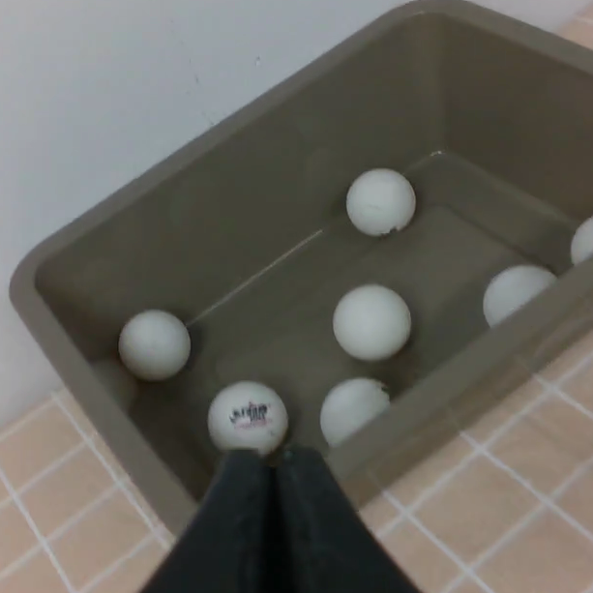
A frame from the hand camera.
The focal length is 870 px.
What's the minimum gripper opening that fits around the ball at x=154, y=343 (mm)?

approximately 39mm

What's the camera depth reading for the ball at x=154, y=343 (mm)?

approximately 468mm

